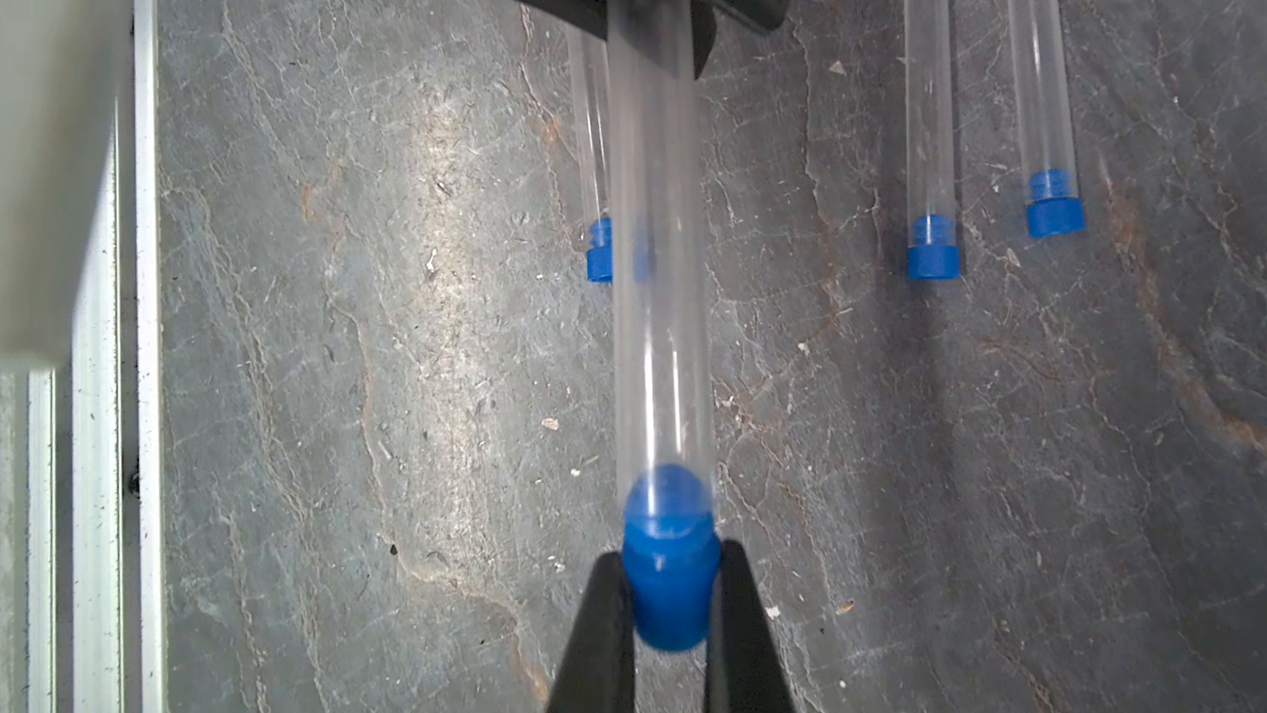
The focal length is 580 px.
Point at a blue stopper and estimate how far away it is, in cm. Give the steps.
Position in the image: (669, 588)
Endpoints: (622, 557), (718, 557)
Apparent span = 718 − 622 = 96 px
Real span ≈ 1.5 cm
Distance = focal length × real span ÷ apparent span = 580 × 1.5 ÷ 96 = 9.1 cm
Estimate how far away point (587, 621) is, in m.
0.079
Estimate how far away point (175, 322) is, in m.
0.234
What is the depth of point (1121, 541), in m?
0.196
